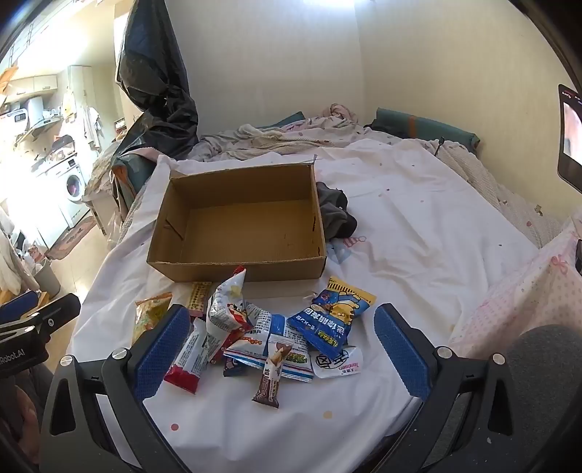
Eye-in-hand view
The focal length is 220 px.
Question: Is point (259, 228) less than 1100 mm out from the lens?
Answer: yes

Question: Say the depth of point (331, 370). I need it in mm.
Answer: 237 mm

Question: How far is point (392, 277) away from point (423, 167), in mm?
Answer: 542 mm

Question: Guess how far point (233, 84) is from the lens. I need it in mm.
Answer: 1446 mm

Question: Let me know the depth of point (295, 270). I need it in mm.
Answer: 337 mm

